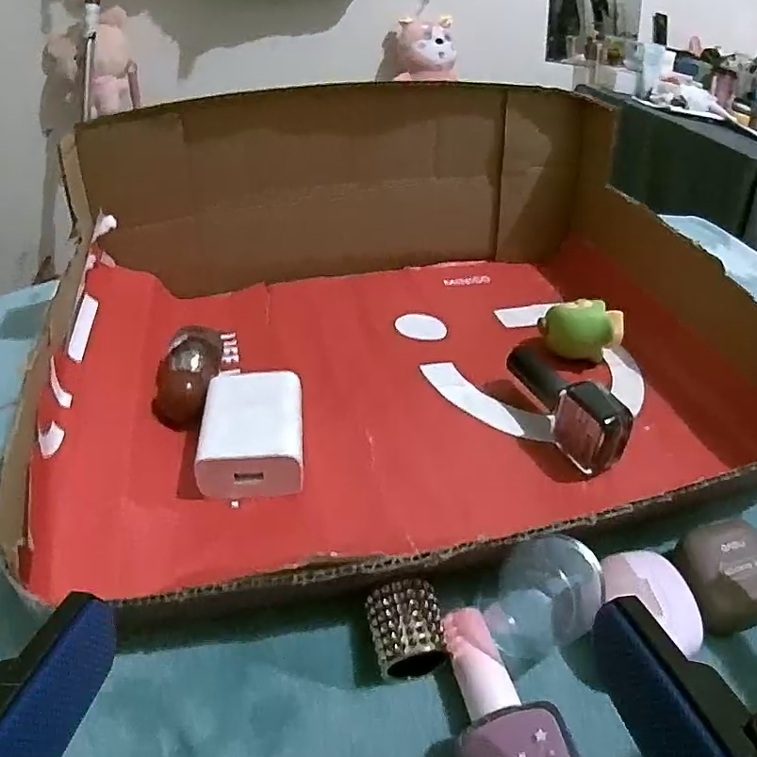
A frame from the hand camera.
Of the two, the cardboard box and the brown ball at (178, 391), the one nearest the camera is the brown ball.
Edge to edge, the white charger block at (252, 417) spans 4.4 centimetres.
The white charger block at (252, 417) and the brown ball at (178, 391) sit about 4.8 centimetres from each other.
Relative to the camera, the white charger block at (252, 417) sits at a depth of 25.4 centimetres.
